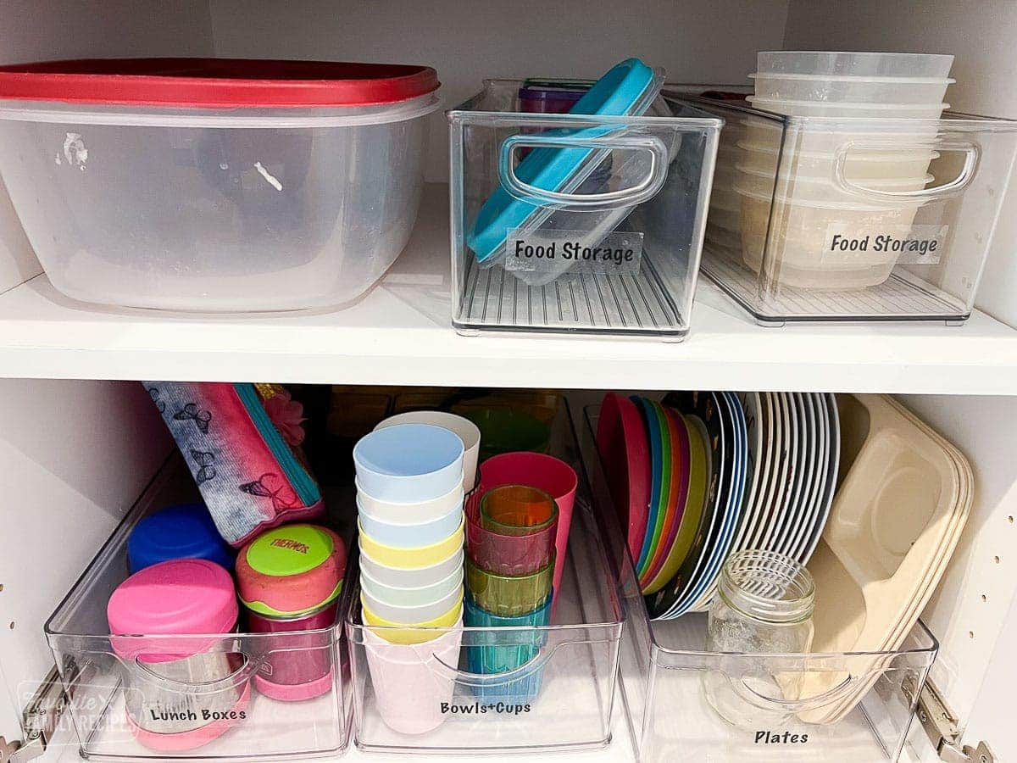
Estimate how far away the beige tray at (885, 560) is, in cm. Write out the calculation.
Endpoints: (896, 399), (828, 724)
True size ≈ 30.2 cm
Apparent size = sqrt((896 - 828)^2 + (724 - 399)^2) = 332 px
Focal length ≈ 780 px
Distance from the camera = focal length * true size / apparent size = 780 * 30.2 / 332 = 71.0 cm
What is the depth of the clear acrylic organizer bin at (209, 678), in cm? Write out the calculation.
Endpoints: (44, 624), (344, 624)
True size ≈ 26.2 cm
Apparent size = 344 - 44 = 300 px
Distance from the camera = focal length * true size / apparent size = 780 * 26.2 / 300 = 68.1 cm
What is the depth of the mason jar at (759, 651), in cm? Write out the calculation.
Endpoints: (766, 551), (753, 731)
True size ≈ 16.4 cm
Apparent size = sqrt((766 - 753)^2 + (731 - 551)^2) = 180 px
Distance from the camera = focal length * true size / apparent size = 780 * 16.4 / 180 = 71.1 cm
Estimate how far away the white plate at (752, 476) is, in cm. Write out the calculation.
Endpoints: (753, 391), (744, 549)
True size ≈ 15.5 cm
Apparent size = sqrt((753 - 744)^2 + (549 - 391)^2) = 158 px
Distance from the camera = focal length * true size / apparent size = 780 * 15.5 / 158 = 76.5 cm
